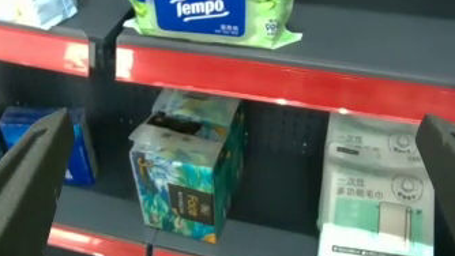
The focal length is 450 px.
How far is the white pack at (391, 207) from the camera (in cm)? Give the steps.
Physical size: about 17.5 cm
Edges: (320, 200), (434, 212)
Apparent size = sqrt((434 - 320)^2 + (212 - 200)^2) = 115 px
Depth = focal length * physical size / apparent size = 450 * 17.5 / 115 = 68.5 cm
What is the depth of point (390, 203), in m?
0.706
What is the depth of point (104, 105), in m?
0.921
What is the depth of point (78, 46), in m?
0.484
